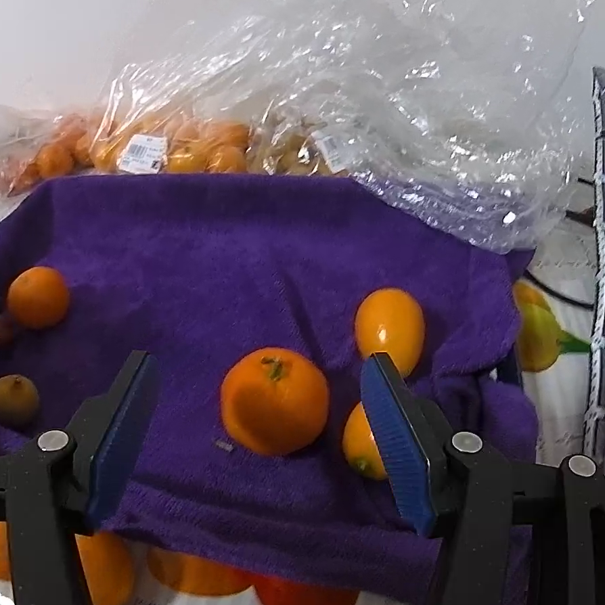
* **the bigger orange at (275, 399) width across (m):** 0.04
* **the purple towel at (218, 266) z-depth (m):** 0.26
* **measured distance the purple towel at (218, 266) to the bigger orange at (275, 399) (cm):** 13
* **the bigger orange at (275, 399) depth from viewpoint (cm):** 14
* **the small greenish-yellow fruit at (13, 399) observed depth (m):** 0.17
